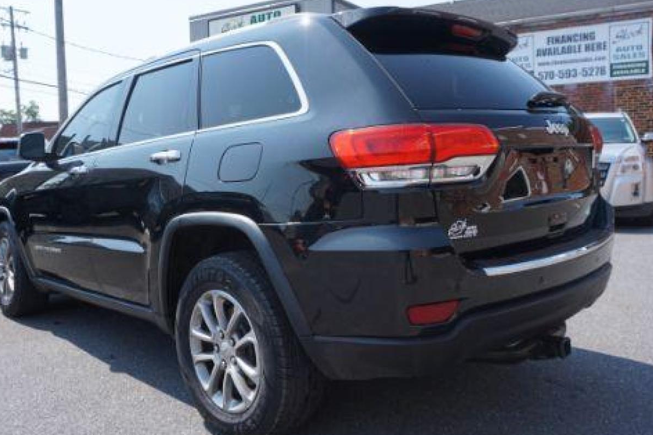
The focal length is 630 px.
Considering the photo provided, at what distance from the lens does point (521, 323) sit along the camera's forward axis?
243 cm

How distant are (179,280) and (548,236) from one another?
5.74 ft

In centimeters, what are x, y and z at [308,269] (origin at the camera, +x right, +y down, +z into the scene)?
(-7, 19, 233)

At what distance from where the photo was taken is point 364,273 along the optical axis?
86.5 inches

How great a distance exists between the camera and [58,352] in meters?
4.07

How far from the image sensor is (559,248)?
106 inches

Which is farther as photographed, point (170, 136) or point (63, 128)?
point (63, 128)

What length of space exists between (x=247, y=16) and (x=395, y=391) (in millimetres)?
13759

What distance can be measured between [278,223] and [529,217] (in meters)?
1.00

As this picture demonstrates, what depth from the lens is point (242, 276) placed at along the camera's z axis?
259cm

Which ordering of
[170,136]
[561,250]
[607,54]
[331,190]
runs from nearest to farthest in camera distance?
[331,190]
[561,250]
[170,136]
[607,54]

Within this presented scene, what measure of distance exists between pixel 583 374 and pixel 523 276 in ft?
4.49

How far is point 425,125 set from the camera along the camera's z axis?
2241 millimetres

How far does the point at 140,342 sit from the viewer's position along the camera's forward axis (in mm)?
4266

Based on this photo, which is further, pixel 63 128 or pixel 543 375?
pixel 63 128

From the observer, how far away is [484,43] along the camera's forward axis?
3111mm

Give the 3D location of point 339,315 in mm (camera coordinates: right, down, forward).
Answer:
(47, 352, 2293)

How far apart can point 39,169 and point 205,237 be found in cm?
210

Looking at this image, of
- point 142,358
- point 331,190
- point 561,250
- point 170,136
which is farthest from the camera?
point 142,358

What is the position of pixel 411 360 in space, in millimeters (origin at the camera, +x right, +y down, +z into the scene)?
(293, 495, 2237)

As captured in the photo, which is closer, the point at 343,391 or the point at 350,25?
the point at 350,25

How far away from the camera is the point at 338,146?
2.29m

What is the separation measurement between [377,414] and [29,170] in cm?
314
